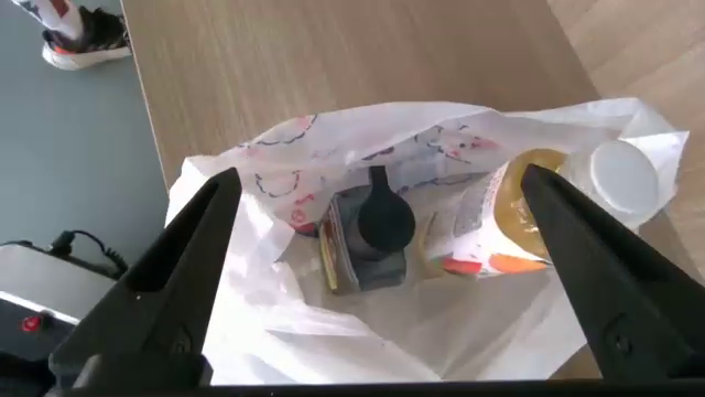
> Tell me the depth offset from the surface at <224, 71> to the surface at <67, 158>. No need to be exact. Say it as you would aloud.
Five hundred fifty-two millimetres.
> please estimate depth for the surface at <326, 274>
No need to be exact. Say it as you would aloud.
Two hundred ninety-one millimetres.
> Please report the distance between the lens and the surface at <127, 259>. No need to be exact. Say it as you would aloud.
Eight hundred thirty-two millimetres.
> Which of these is closer to the viewer: the surface at <89, 331> or the surface at <76, 189>?
The surface at <89, 331>.
> How far apart are the surface at <67, 158> and the surface at <76, 189> in real space, point to point? No need to be exact. Say it as you would aloud.
Eighty-three millimetres.
> Estimate the camera's range to the surface at <213, 65>. No need to be exact. Say it as you would aloud.
Three hundred eleven millimetres.
> What distance separates the surface at <127, 259> from the surface at <224, 71>? No need to be exact. Say it as you would aloud.
Seven hundred fifteen millimetres.
